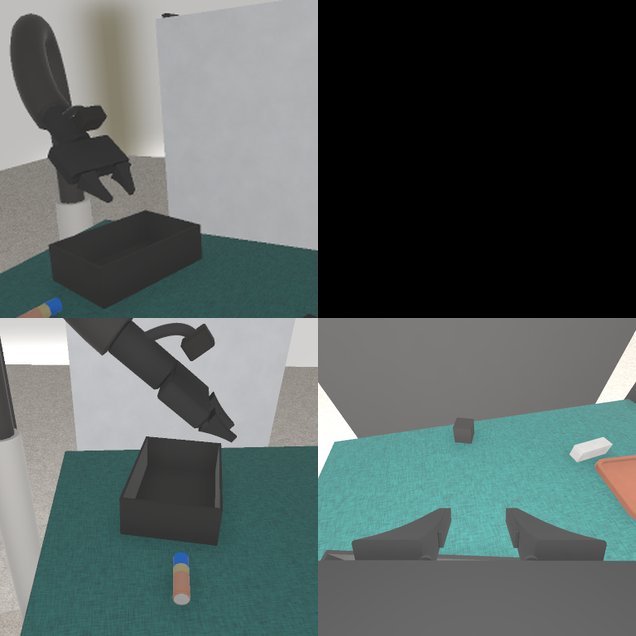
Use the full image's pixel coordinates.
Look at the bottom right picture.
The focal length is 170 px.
pixel 517,491 camera depth: 0.311 meters.
est. distance pixel 517,491 to pixel 340,474: 0.352 meters.
more distant: pixel 328,504 or pixel 326,335: Pixel 326,335.
